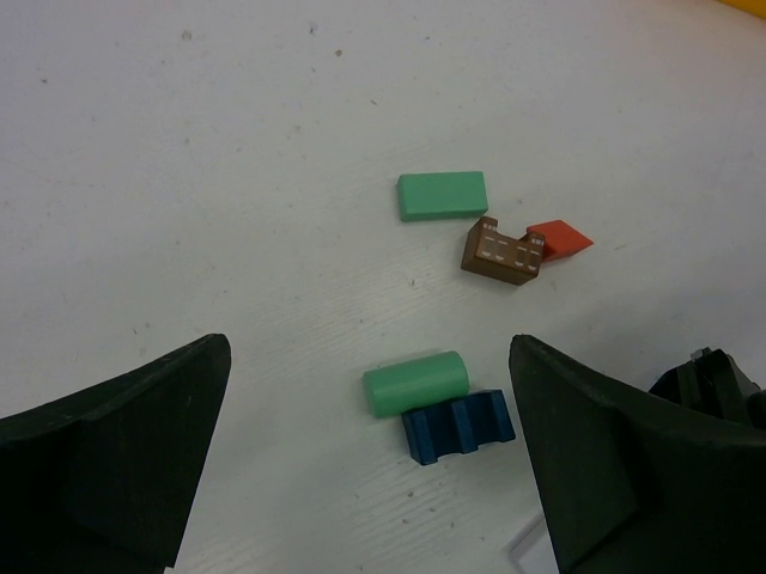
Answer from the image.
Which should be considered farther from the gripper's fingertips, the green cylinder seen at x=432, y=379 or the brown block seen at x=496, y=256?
The brown block.

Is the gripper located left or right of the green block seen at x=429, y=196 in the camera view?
Left.

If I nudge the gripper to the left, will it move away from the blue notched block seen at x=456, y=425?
Yes.

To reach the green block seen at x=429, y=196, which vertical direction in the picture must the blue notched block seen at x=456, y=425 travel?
Up.

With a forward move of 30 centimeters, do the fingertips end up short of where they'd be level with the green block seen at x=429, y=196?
No.

